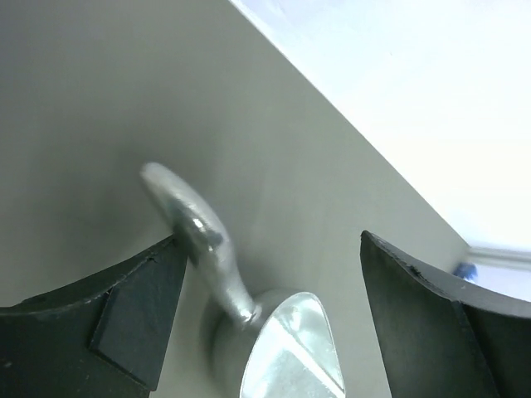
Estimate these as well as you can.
- What's the sideways correction so the jaws line up with the metal scoop located at x=249, y=315? [mm] No need to be exact.
- left 12 millimeters
